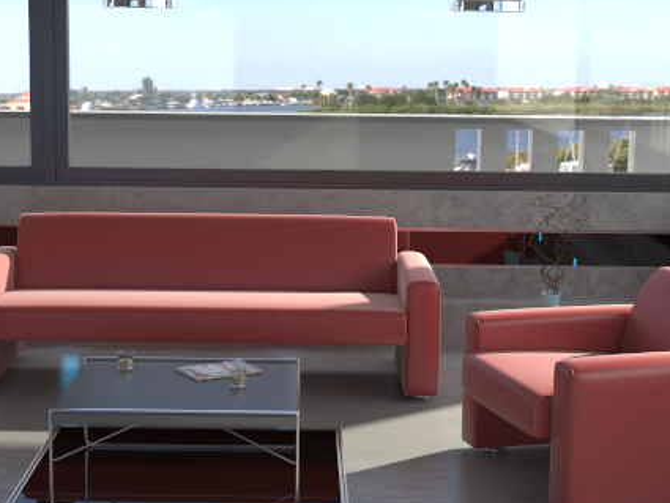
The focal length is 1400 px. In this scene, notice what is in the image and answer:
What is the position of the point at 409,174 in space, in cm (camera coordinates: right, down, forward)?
(48, -50, 906)

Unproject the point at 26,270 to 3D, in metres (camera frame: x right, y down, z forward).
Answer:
(-1.80, 0.11, 8.11)

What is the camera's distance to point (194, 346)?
28.8ft

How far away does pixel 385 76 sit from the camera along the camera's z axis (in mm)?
9010

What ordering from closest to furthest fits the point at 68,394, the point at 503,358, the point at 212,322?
the point at 68,394
the point at 503,358
the point at 212,322

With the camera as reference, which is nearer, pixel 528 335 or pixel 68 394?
pixel 68 394

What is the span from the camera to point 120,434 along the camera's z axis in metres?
6.84

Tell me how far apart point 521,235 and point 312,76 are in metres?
1.69

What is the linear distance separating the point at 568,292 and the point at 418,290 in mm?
1986

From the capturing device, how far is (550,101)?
906 cm

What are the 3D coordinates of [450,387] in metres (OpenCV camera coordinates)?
(0.64, 0.76, 7.88)

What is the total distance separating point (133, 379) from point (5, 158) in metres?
3.30

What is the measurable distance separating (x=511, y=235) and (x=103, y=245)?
265 cm

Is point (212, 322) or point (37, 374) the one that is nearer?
point (212, 322)

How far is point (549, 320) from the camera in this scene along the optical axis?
21.6 feet

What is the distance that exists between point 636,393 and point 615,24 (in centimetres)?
398

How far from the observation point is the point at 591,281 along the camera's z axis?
909 centimetres

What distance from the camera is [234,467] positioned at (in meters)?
6.35

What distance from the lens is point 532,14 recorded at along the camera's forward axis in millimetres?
8975

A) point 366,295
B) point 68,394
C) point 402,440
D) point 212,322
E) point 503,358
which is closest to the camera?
point 68,394

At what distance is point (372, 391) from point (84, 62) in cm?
296

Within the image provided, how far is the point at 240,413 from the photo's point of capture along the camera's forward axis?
18.6ft

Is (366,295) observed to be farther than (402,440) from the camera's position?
Yes
